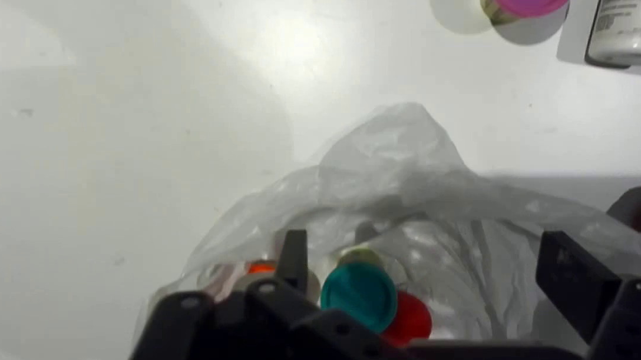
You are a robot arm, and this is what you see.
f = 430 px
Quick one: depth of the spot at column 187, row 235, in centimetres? 34.8 cm.
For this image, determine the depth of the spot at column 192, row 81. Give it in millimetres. 328 mm.
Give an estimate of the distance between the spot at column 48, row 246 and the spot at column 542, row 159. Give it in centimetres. 39.4 cm.
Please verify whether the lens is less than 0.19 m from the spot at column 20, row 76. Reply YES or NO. NO.
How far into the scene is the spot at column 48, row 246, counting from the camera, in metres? 0.366 m.
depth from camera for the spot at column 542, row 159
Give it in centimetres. 30.4 cm.
